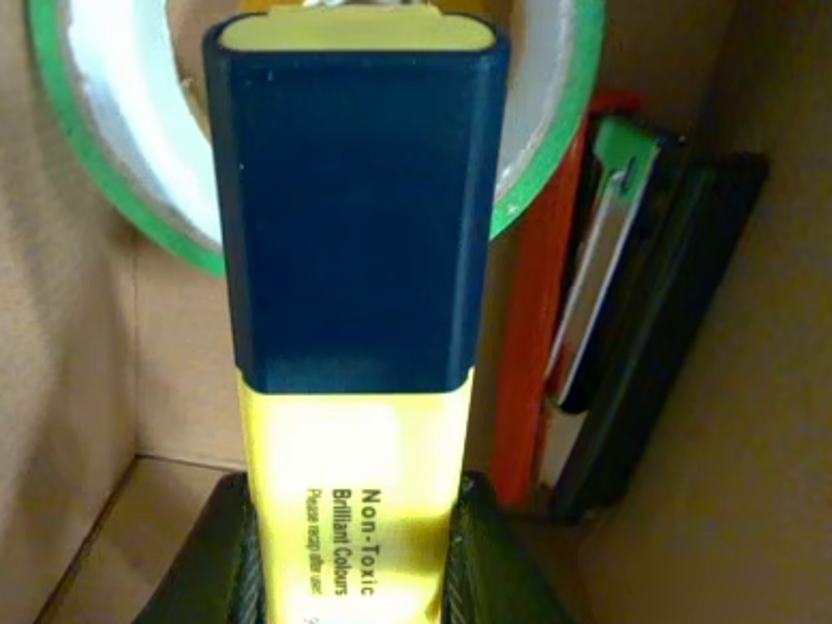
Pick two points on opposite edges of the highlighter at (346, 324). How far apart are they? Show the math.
True size ~ 2.4 cm
Opposite edges: (232, 324), (478, 324)
Size in the image = 478 - 232 = 246 px
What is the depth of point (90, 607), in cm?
16.1
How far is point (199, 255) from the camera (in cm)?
12.6
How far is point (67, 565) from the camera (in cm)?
16.7
